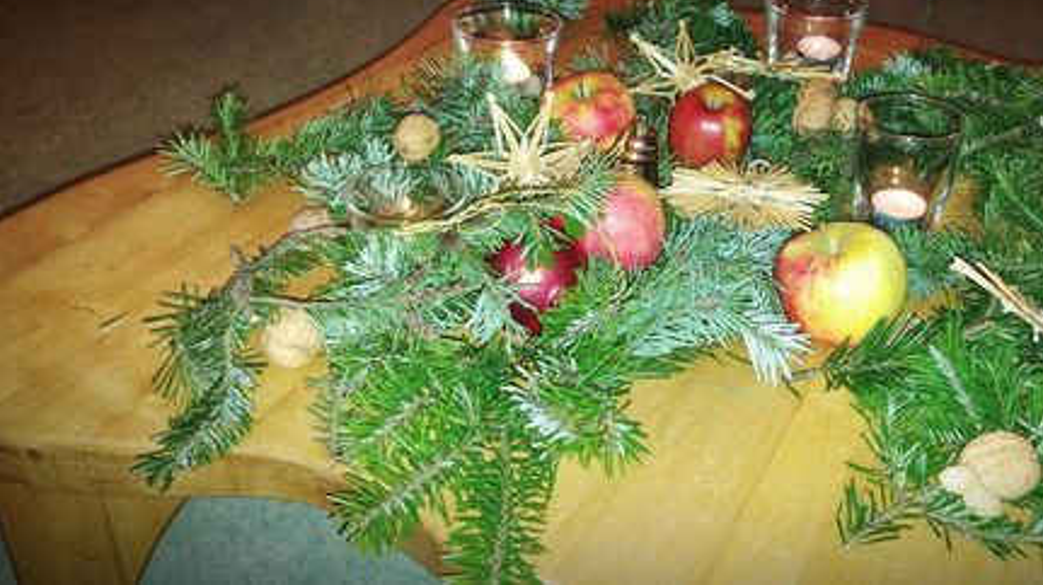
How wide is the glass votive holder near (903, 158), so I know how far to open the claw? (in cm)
6.8

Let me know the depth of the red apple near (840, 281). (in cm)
75.5

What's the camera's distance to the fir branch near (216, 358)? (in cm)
71.4

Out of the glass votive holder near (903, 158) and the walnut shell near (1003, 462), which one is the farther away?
glass votive holder

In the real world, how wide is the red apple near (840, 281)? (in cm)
7.4

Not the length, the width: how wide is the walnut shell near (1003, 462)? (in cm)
3.1

